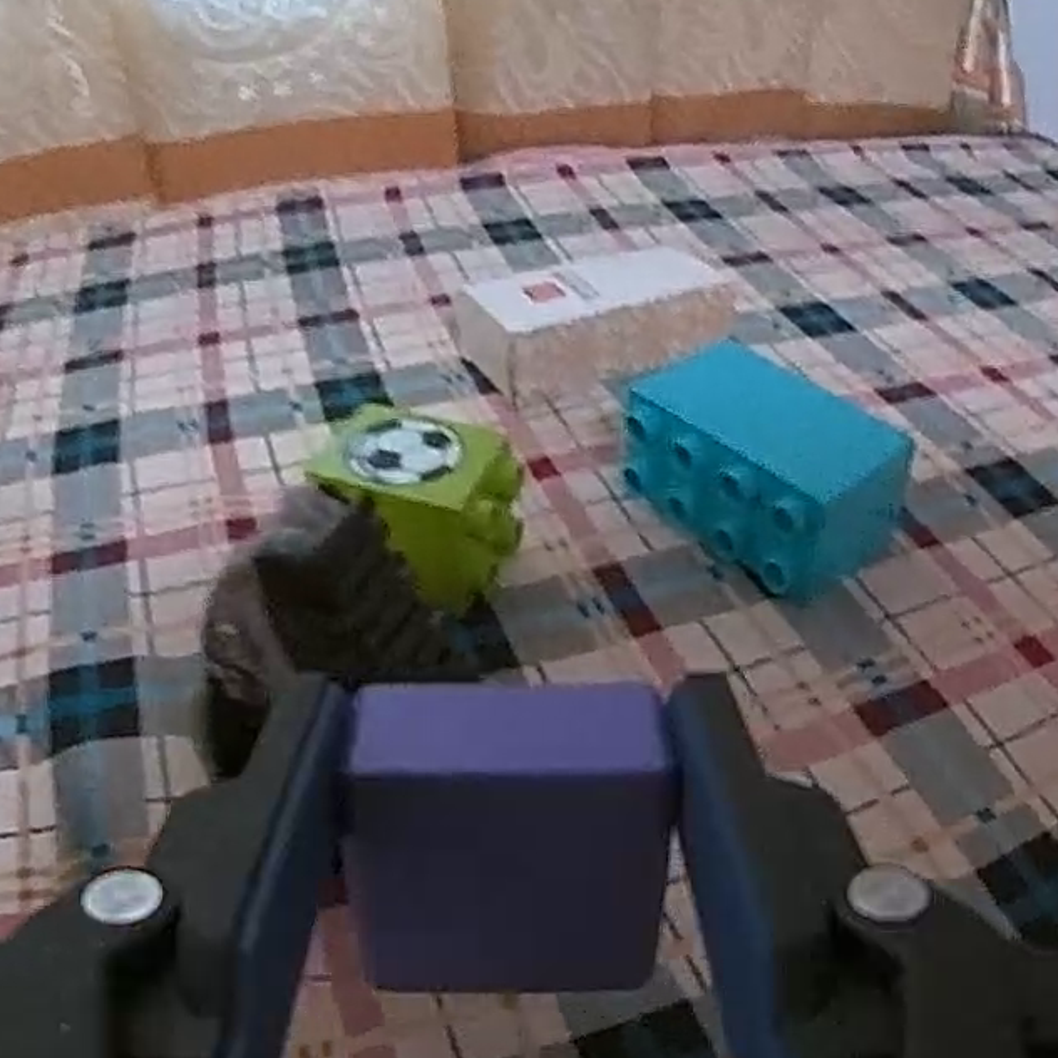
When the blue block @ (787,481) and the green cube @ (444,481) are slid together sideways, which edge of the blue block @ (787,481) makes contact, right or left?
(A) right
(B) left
(B) left
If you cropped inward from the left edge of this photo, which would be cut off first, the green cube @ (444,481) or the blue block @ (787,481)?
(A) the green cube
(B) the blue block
(A) the green cube
